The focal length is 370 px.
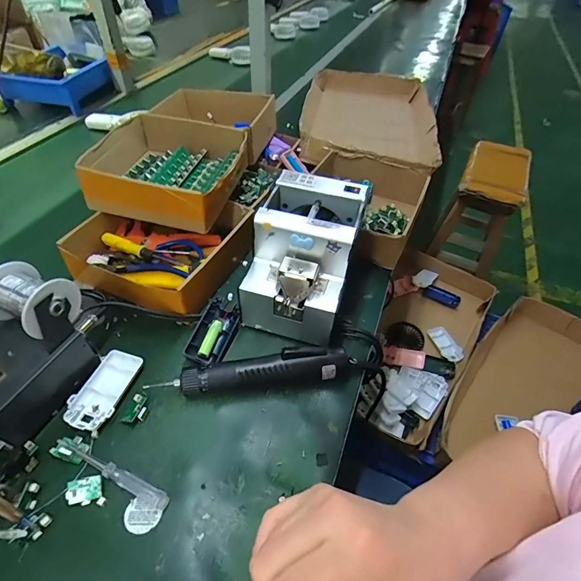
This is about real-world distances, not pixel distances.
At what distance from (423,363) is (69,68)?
1130 mm

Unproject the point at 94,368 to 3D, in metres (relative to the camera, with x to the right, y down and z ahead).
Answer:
(-0.240, 0.096, 0.451)

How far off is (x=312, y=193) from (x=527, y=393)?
81.0 centimetres

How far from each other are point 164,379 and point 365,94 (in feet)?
3.243

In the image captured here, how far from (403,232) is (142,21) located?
122.8cm

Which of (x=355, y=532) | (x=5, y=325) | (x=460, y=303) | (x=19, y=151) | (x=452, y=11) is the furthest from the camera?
(x=452, y=11)

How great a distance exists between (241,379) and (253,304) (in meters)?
0.094

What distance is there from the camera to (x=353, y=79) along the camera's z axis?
104.2 centimetres

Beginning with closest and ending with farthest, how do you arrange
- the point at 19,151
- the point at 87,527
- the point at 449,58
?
1. the point at 87,527
2. the point at 19,151
3. the point at 449,58

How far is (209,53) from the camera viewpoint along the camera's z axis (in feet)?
4.226

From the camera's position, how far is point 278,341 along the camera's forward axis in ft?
1.624

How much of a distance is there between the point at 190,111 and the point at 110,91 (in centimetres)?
43.3

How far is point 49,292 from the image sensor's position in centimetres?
36.4

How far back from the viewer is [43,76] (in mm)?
866

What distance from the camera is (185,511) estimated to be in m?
0.356

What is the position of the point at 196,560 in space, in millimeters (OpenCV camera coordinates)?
(-83, 240, 328)

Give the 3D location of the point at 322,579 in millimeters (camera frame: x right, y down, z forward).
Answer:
(15, 131, 168)

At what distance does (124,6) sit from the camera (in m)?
1.403

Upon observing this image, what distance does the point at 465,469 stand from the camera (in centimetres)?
31.8

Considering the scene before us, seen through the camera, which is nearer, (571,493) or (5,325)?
(571,493)

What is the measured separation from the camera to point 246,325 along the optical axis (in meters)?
0.502

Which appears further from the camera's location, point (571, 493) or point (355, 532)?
point (571, 493)

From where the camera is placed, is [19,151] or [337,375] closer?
[337,375]
